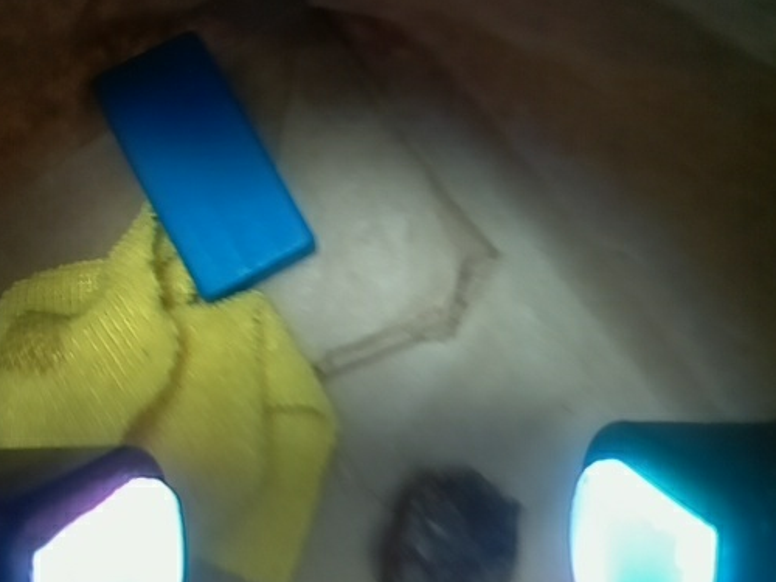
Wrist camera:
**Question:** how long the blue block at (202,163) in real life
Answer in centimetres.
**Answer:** Approximately 6.3 cm.

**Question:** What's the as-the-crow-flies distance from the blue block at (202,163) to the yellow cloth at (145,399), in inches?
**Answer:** 2.2 in

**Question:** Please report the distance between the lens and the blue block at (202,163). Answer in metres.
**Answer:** 0.119 m from the camera.

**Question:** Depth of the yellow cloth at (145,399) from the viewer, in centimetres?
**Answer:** 9.9 cm or so.

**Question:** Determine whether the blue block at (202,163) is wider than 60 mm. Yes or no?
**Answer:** no

